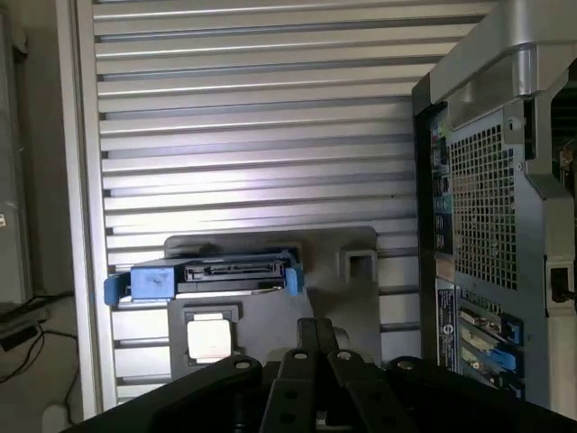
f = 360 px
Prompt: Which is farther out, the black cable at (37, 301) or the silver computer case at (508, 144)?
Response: the black cable

